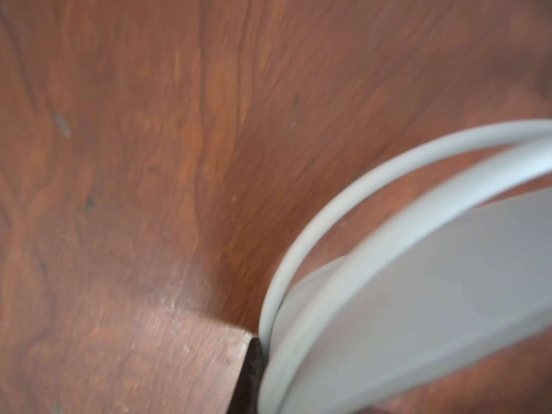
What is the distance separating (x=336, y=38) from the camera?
3.32 inches

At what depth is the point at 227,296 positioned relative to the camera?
0.098m

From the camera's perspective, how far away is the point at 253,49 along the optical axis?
0.082 meters

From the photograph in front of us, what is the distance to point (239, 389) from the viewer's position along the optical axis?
67 millimetres

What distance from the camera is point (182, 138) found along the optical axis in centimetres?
8.5

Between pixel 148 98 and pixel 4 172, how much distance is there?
58 mm

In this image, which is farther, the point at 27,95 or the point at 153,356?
the point at 153,356

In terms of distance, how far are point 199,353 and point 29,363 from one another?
0.238ft

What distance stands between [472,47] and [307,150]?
6.9 cm

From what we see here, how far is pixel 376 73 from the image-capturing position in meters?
0.088

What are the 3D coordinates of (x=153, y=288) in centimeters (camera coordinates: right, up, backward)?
(-5.1, -3.2, -9.4)

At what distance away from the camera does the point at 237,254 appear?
0.095m

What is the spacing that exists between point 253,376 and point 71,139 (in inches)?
3.87

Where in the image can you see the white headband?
(445,286)

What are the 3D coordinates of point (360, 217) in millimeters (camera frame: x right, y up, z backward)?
(34, -4, -97)

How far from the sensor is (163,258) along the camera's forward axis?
9.2 centimetres
